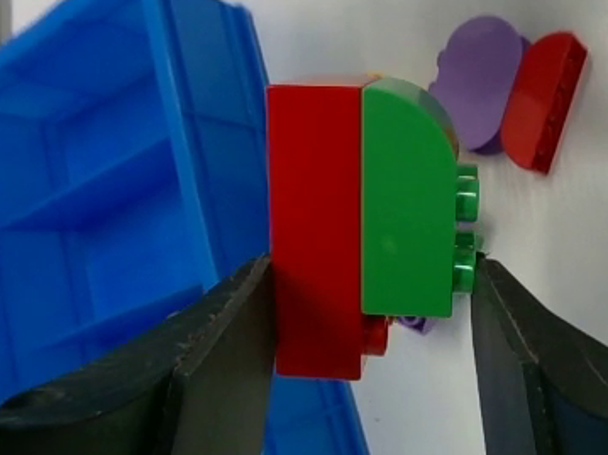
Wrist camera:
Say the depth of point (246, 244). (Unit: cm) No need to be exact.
approximately 34 cm
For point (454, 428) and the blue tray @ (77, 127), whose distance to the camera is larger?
the blue tray @ (77, 127)
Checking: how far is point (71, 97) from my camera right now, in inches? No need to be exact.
approximately 19 in
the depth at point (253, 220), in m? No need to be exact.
approximately 0.36 m
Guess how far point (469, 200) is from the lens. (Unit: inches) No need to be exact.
approximately 5 in
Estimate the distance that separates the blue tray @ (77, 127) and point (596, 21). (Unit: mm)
approximately 367 mm
